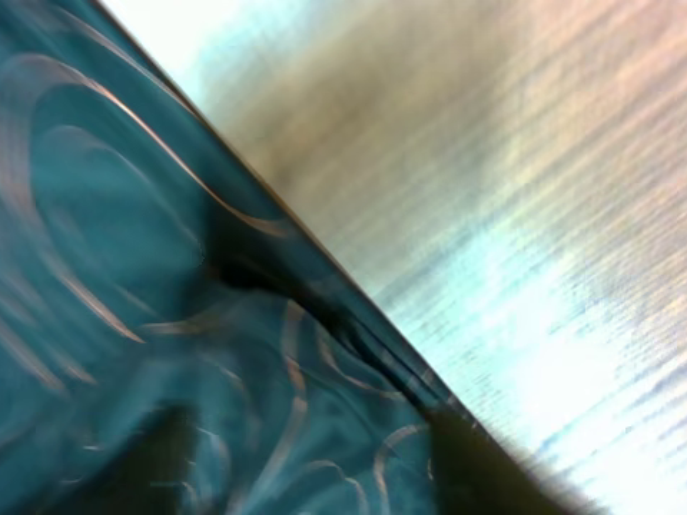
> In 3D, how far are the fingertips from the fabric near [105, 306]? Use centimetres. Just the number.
9.8
